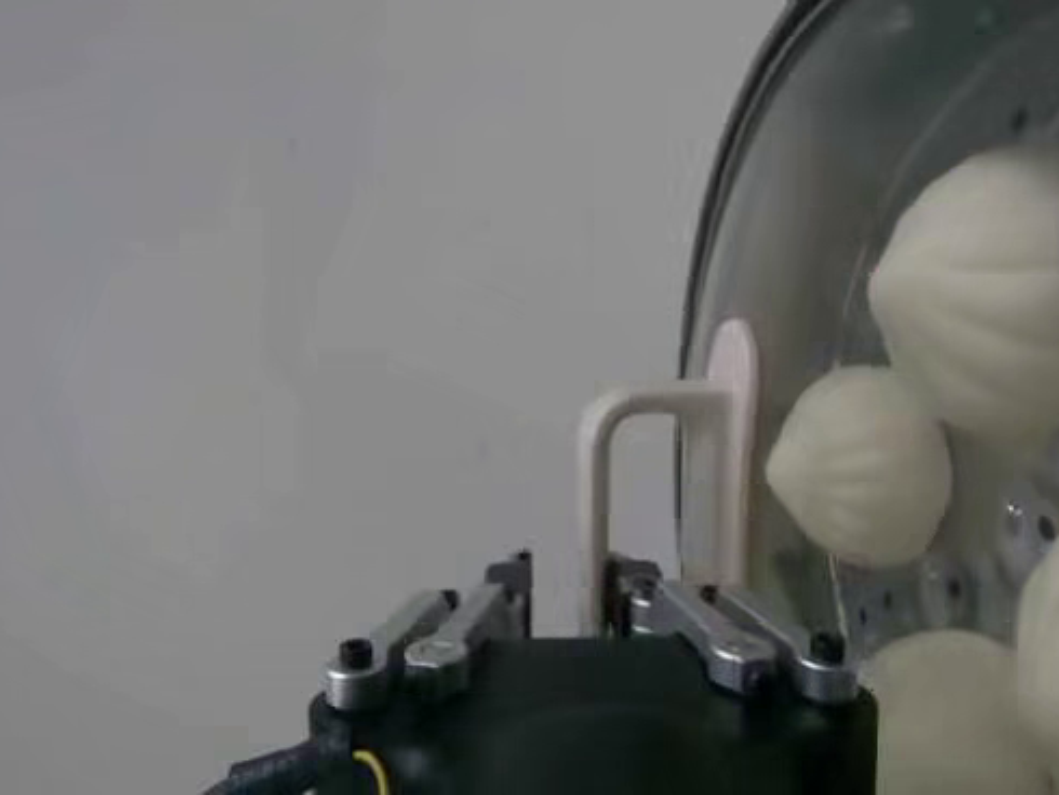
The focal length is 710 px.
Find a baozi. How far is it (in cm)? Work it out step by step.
Position in the image: (859, 467)
Opposite edges: (801, 393), (926, 545)
Size in pixels = sqrt((926 - 801)^2 + (545 - 393)^2) = 197 px
Actual size: about 7.0 cm
Distance from the camera = focal length * actual size / size in pixels = 710 * 7.0 / 197 = 25.2 cm
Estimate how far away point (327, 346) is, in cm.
51.9
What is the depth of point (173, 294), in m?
0.51
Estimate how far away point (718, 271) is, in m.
0.30
